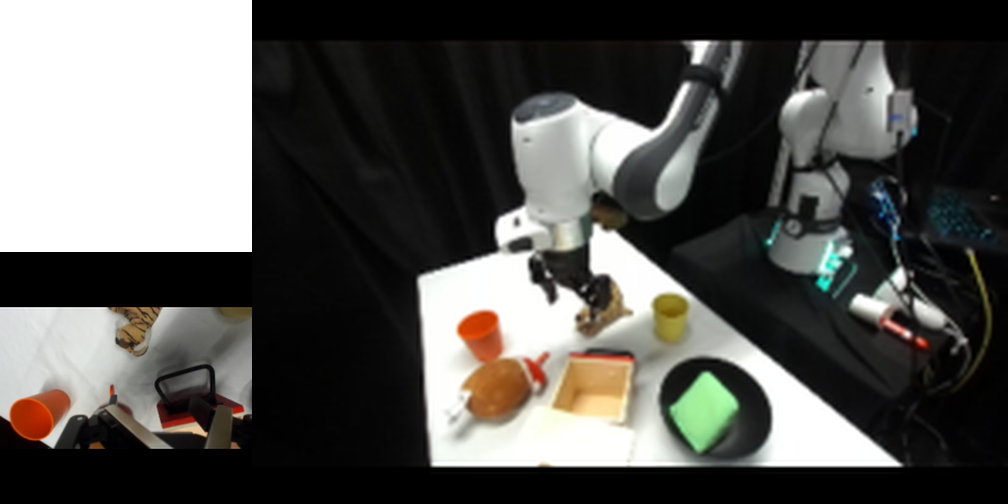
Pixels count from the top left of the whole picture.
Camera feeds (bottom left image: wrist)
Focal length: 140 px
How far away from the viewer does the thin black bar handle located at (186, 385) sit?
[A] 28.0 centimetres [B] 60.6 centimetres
A
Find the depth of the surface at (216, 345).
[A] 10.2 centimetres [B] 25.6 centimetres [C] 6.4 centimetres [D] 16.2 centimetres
B
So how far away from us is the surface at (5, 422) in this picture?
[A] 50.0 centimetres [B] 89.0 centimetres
A
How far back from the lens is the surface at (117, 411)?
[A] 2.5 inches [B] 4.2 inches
B
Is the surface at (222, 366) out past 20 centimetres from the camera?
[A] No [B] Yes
B
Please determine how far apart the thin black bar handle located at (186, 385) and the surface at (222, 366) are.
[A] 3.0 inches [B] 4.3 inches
A
